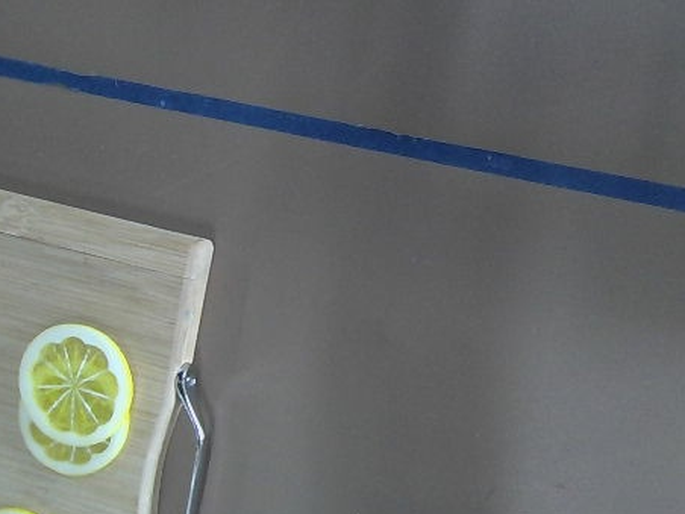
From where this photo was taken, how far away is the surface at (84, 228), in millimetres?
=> 350 millimetres
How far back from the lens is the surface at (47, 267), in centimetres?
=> 35.5 centimetres
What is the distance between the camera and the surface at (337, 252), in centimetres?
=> 33.5 centimetres
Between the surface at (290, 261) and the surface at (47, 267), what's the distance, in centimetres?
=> 11.9 centimetres
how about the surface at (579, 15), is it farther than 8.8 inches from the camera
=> Yes
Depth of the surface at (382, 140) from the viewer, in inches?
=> 12.8 inches
